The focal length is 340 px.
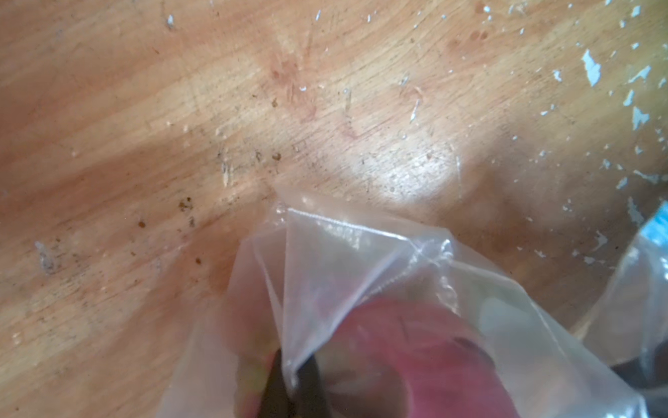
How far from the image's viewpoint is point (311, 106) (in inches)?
5.11

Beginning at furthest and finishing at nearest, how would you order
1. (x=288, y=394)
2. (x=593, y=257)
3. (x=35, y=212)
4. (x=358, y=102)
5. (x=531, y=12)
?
1. (x=593, y=257)
2. (x=531, y=12)
3. (x=358, y=102)
4. (x=35, y=212)
5. (x=288, y=394)

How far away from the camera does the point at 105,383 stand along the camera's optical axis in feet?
0.42

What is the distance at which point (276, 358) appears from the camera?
0.09m

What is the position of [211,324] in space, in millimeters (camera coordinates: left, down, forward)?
(52, 44, 140)

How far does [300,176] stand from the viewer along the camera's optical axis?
137mm

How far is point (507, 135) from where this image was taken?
17.9 cm

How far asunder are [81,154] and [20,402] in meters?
0.09

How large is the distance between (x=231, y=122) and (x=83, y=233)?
63 mm

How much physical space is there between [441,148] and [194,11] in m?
0.12

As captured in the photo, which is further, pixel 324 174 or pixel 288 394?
pixel 324 174

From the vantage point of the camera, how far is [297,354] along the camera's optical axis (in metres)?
0.09

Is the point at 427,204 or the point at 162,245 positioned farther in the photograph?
the point at 427,204

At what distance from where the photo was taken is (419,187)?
166 mm

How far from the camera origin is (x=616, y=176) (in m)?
0.23

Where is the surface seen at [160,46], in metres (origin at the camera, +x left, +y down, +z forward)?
(0.057, -0.050, 0.100)

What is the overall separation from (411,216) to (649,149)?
0.572 ft

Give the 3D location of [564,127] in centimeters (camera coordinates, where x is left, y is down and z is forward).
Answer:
(-12.1, -4.2, 19.5)

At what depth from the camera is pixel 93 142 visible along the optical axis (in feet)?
0.33

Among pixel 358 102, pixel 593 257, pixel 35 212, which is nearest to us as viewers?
pixel 35 212

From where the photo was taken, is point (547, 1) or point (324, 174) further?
point (547, 1)

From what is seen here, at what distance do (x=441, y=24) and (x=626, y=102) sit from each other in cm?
13.8

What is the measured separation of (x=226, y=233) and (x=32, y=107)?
74 mm
